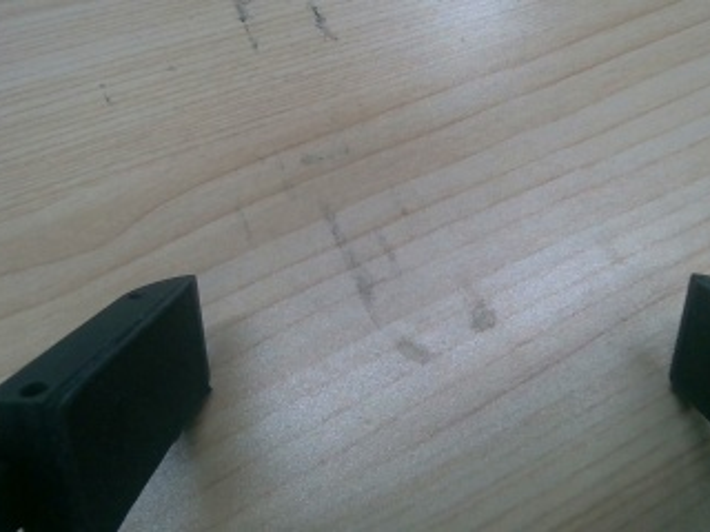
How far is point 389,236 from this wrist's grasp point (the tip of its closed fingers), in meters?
0.018

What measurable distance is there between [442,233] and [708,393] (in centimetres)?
6.3

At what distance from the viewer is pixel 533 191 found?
0.120m

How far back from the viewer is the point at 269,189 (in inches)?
4.91

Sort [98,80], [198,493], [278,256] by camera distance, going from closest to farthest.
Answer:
1. [198,493]
2. [278,256]
3. [98,80]

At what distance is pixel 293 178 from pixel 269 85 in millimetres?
33

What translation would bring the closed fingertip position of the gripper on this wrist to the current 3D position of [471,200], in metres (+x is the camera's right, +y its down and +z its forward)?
(0.012, -0.024, 0.008)

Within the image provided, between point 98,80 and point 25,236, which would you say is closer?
point 25,236

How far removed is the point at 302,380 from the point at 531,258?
2.37 inches

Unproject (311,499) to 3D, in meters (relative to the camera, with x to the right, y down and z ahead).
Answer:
(-0.008, 0.046, 0.095)

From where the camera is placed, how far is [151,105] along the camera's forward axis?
139 mm

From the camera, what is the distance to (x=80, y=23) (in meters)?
0.154

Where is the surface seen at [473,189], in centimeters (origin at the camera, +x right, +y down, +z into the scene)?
(3.0, -2.0, 12.1)

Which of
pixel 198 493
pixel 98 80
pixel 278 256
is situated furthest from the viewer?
pixel 98 80

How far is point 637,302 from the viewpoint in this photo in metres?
0.107

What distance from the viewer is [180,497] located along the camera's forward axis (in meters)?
0.097

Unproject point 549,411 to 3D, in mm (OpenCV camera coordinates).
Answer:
(41, 31, 98)

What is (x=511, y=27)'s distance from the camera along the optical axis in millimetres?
144

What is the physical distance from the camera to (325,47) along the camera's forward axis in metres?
0.144

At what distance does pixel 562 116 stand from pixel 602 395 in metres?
0.076

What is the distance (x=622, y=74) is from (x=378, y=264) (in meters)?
0.093

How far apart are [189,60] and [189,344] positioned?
98 mm

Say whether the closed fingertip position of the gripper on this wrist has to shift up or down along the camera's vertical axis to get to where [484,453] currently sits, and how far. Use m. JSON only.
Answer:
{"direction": "down", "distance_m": 0.031}

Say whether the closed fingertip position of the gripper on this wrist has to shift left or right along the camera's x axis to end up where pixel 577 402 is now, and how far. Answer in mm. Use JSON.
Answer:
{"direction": "right", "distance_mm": 30}

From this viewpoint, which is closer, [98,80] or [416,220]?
[416,220]

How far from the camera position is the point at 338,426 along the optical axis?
100mm
